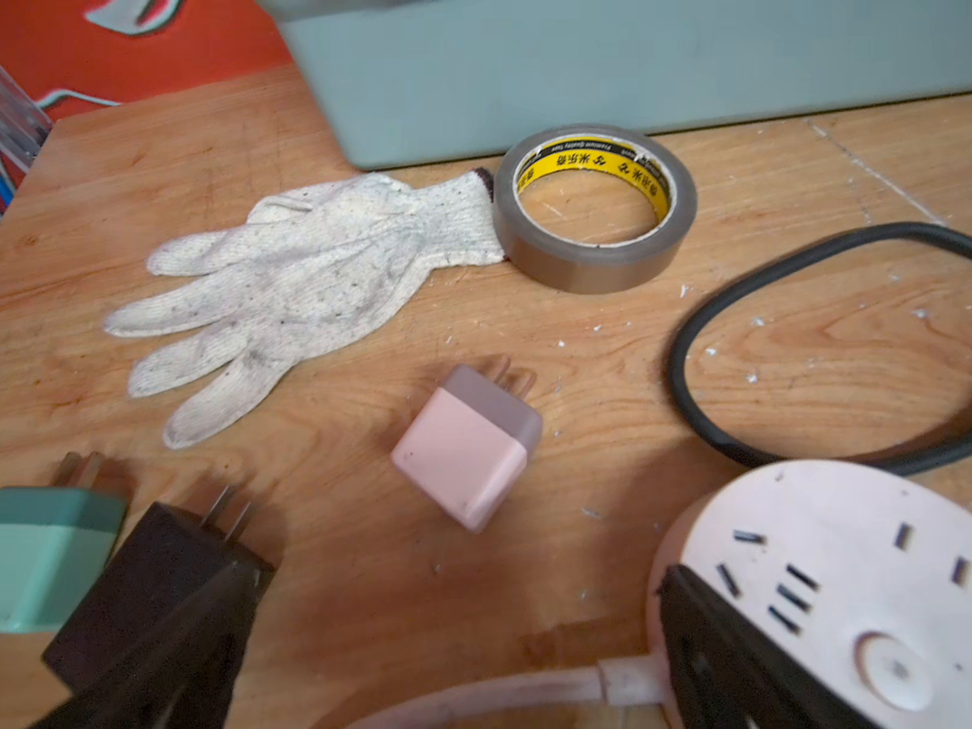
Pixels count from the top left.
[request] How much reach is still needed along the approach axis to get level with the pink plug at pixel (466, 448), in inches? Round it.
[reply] 2 inches
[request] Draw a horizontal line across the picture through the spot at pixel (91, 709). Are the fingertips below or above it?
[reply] above
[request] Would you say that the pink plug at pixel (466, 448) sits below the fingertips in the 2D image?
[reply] no
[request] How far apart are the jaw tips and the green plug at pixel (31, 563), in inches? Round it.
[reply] 6 inches
